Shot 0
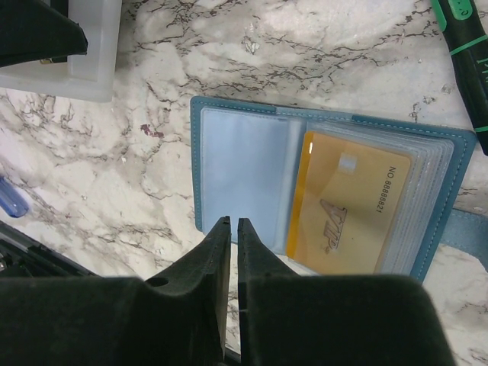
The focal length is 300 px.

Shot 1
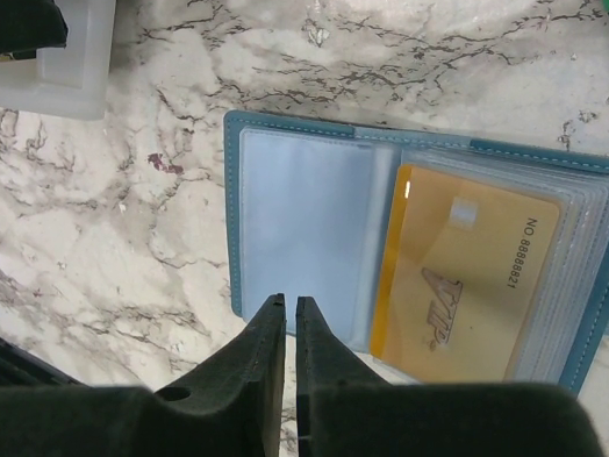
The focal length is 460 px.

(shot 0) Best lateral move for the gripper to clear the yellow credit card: left.
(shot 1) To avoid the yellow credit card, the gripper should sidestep left.
